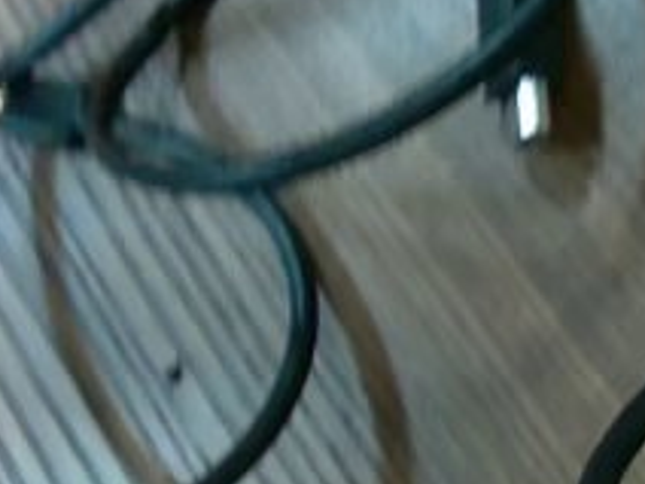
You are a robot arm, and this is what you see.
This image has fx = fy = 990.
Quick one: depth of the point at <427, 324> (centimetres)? The depth is 19.1 centimetres.
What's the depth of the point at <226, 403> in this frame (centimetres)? Roughly 20.9 centimetres from the viewpoint.
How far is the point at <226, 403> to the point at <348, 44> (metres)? About 0.079 metres, straight-line.
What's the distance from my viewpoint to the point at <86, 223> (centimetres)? Maybe 23.6 centimetres.
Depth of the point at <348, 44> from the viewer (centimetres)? It's roughly 21.2 centimetres from the lens.
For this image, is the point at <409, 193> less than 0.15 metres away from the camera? No
